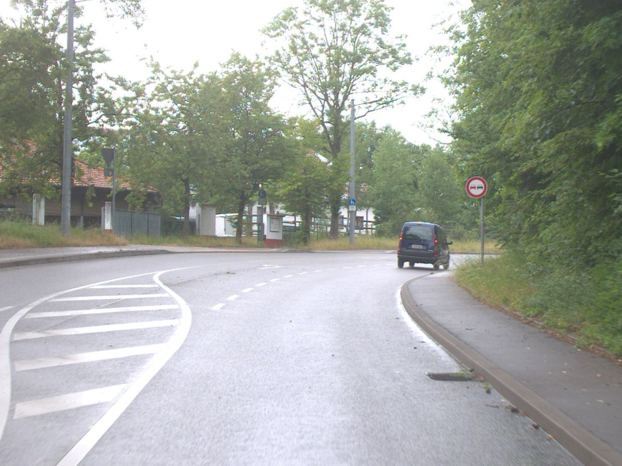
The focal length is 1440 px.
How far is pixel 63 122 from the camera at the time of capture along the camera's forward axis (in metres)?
44.9

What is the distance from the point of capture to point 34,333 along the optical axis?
56.7 feet

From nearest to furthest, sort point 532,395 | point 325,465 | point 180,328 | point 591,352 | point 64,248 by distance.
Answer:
point 325,465 → point 532,395 → point 591,352 → point 180,328 → point 64,248

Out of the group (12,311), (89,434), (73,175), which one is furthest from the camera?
(73,175)

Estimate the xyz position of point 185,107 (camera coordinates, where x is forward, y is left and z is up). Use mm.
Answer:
(63222, 5541, 5472)

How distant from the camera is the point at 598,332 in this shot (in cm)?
1620

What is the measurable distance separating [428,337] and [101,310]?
518cm

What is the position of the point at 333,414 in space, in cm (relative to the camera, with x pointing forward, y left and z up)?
(1114, -18, -140)

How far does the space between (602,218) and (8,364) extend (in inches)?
386

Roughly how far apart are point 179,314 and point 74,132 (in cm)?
3166

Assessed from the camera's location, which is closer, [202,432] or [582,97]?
[202,432]

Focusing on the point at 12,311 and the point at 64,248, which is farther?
the point at 64,248

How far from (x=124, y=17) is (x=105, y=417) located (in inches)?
1320

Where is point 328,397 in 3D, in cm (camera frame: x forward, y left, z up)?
(1221, -15, -139)

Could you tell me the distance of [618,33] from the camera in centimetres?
1613

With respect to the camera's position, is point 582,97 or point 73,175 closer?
point 582,97

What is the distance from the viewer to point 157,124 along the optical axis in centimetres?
5185

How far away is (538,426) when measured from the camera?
424 inches

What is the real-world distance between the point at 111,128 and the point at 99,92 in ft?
4.62

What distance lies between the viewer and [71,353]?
15.1m

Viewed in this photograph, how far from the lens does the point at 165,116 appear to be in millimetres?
51619

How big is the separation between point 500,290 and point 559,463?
57.0 ft

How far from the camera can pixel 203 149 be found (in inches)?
2463
